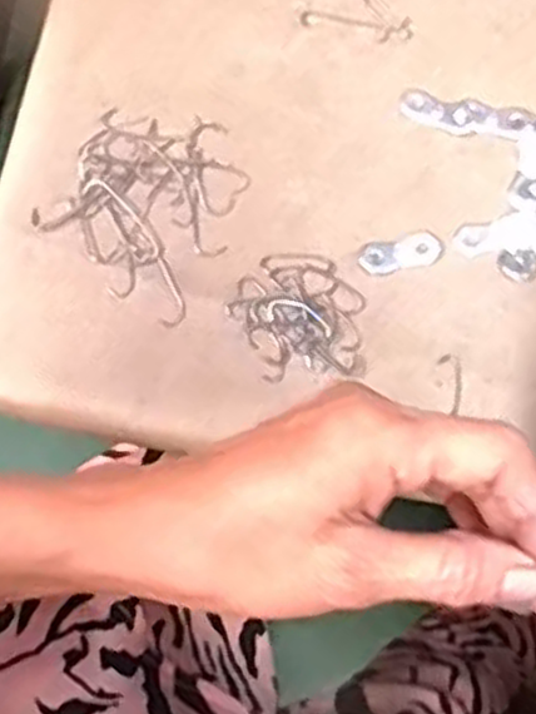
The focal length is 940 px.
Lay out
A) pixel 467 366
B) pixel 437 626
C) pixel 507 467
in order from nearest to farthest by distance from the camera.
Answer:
pixel 507 467 → pixel 467 366 → pixel 437 626

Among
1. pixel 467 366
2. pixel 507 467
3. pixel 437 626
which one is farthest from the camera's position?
pixel 437 626

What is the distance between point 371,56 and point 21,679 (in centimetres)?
33.6

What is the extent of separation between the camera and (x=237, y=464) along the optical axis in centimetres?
26.4

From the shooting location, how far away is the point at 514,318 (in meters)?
0.445

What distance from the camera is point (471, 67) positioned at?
47.3 centimetres

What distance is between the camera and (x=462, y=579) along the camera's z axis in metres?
0.257

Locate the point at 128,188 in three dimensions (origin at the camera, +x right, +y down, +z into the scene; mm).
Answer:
(-69, -83, 459)

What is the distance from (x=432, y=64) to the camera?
473 millimetres

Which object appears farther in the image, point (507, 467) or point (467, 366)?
point (467, 366)

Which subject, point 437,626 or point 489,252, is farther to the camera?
point 437,626

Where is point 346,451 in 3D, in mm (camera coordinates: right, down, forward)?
(21, 25, 248)

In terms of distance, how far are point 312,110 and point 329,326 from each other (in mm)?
113

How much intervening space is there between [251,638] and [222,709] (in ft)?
0.362

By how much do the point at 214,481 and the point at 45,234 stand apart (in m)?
0.233

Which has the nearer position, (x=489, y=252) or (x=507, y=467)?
(x=507, y=467)

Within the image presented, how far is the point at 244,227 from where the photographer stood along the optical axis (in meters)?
0.458

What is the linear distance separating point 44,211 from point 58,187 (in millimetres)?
14

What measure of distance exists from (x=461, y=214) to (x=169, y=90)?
0.158 m

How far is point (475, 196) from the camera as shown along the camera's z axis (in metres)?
0.456

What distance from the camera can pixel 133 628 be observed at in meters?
0.470

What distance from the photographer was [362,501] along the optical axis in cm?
25.6

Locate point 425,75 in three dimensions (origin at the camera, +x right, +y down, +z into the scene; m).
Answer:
(0.079, -0.142, 0.472)
